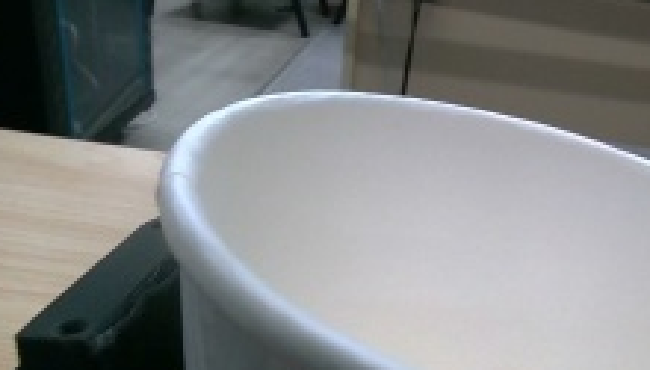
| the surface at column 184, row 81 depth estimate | 2.5 meters |
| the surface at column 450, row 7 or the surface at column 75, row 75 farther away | the surface at column 75, row 75 |
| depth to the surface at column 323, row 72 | 2.7 meters |
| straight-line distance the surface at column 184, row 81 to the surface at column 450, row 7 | 1.3 meters |
